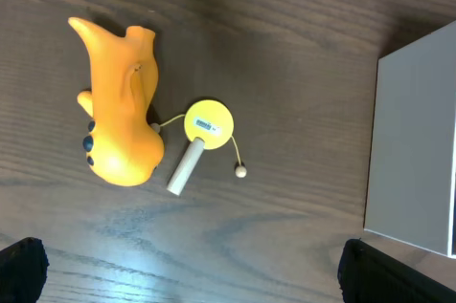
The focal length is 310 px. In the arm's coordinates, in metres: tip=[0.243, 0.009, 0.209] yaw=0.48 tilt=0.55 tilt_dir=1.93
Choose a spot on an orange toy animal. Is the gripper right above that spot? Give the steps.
Orange toy animal: at (123, 143)
Going straight down, the gripper lands at: (170, 198)
Error right in the picture ≈ -0.040 m
Error up in the picture ≈ 0.048 m
Picture right, in the arm's axes = (cos(yaw), sin(yaw)) = (cos(0.48), sin(0.48)) = (0.887, 0.462)
Picture up, in the arm's axes = (-sin(yaw), cos(yaw)) = (-0.462, 0.887)
Move = error right · picture right + error up · picture up = -0.040 · (0.887, 0.462) + 0.048 · (-0.462, 0.887) = (-0.058, 0.024) m
Target = tip + move = (0.243, 0.009) + (-0.058, 0.024) = (0.185, 0.033) m
Length of the move = √((-0.058)² + 0.024²) = 0.063 m
Lined up (within 0.02 m)? 0.063 ≥ 0.02, so no
